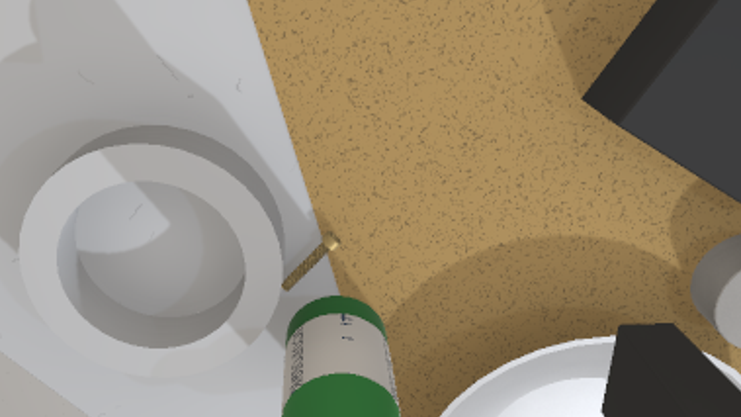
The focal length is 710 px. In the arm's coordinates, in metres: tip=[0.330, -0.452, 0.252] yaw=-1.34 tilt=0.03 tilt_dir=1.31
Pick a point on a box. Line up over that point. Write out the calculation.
Box: pixel (740, 96)
Going straight down, the gripper lands at: (305, 103)
Error right in the picture ≈ 0.149 m
Error up in the picture ≈ 0.012 m
Picture right, in the arm's axes = (cos(yaw), sin(yaw)) = (cos(-1.34), sin(-1.34)) = (0.229, -0.973)
Picture up, in the arm's axes = (-sin(yaw), cos(yaw)) = (0.973, 0.229)
Move = error right * picture right + error up * picture up = 0.149 * (0.229, -0.973) + 0.012 * (0.973, 0.229) = (0.046, -0.142) m
Target = tip + move = (0.330, -0.452) + (0.046, -0.142) = (0.376, -0.594) m
Length of the move = sqrt(0.046^2 + (-0.142)^2) = 0.149 m
Lined up before the move (within 0.02 m)? 0.149 >= 0.02, so no
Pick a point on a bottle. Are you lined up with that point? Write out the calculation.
Bottle: pixel (341, 414)
Going straight down, the gripper lands at: (305, 103)
Error right in the picture ≈ 0.012 m
Error up in the picture ≈ -0.092 m
Picture right, in the arm's axes = (cos(yaw), sin(yaw)) = (cos(-1.34), sin(-1.34)) = (0.229, -0.973)
Picture up, in the arm's axes = (-sin(yaw), cos(yaw)) = (0.973, 0.229)
Move = error right * picture right + error up * picture up = 0.012 * (0.229, -0.973) + (-0.092) * (0.973, 0.229) = (-0.087, -0.033) m
Target = tip + move = (0.330, -0.452) + (-0.087, -0.033) = (0.243, -0.485) m
Length of the move = sqrt((-0.087)^2 + (-0.033)^2) = 0.093 m
Lined up (within 0.02 m)? 0.093 >= 0.02, so no
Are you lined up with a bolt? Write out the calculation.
Bolt: pixel (311, 259)
Going straight down, the gripper lands at: (305, 103)
Error right in the picture ≈ 0.003 m
Error up in the picture ≈ -0.067 m
Picture right, in the arm's axes = (cos(yaw), sin(yaw)) = (cos(-1.34), sin(-1.34)) = (0.229, -0.973)
Picture up, in the arm's axes = (-sin(yaw), cos(yaw)) = (0.973, 0.229)
Move = error right * picture right + error up * picture up = 0.003 * (0.229, -0.973) + (-0.067) * (0.973, 0.229) = (-0.065, -0.018) m
Target = tip + move = (0.330, -0.452) + (-0.065, -0.018) = (0.265, -0.470) m
Length of the move = sqrt((-0.065)^2 + (-0.018)^2) = 0.067 m
Lined up (within 0.02 m)? 0.067 >= 0.02, so no
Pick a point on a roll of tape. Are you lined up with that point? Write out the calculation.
Roll of tape: pixel (124, 325)
Going straight down, the gripper lands at: (305, 103)
Error right in the picture ≈ -0.079 m
Error up in the picture ≈ -0.096 m
Picture right, in the arm's axes = (cos(yaw), sin(yaw)) = (cos(-1.34), sin(-1.34)) = (0.229, -0.973)
Picture up, in the arm's axes = (-sin(yaw), cos(yaw)) = (0.973, 0.229)
Move = error right * picture right + error up * picture up = -0.079 * (0.229, -0.973) + (-0.096) * (0.973, 0.229) = (-0.111, 0.055) m
Target = tip + move = (0.330, -0.452) + (-0.111, 0.055) = (0.219, -0.397) m
Length of the move = sqrt((-0.111)^2 + 0.055^2) = 0.124 m
Lined up (within 0.02 m)? 0.124 >= 0.02, so no
